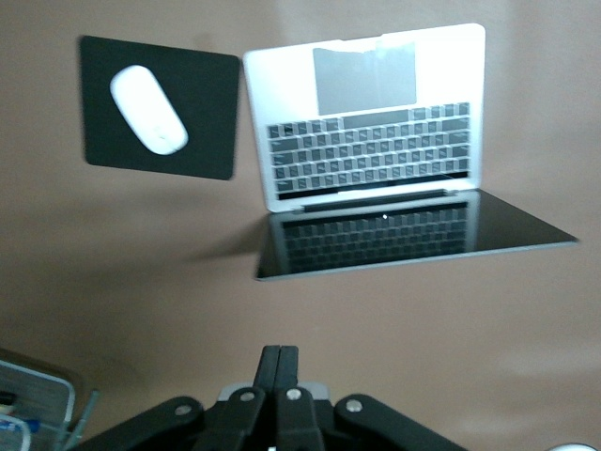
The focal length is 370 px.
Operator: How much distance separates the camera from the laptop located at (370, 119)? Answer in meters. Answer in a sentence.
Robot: The laptop located at (370, 119) appears at a camera distance of 0.485 m.
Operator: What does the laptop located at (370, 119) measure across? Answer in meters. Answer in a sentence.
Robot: The estimated width of the laptop located at (370, 119) is 0.209 m.
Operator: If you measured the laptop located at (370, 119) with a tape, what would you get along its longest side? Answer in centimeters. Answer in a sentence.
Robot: End to end, the laptop located at (370, 119) spans about 30.5 cm.
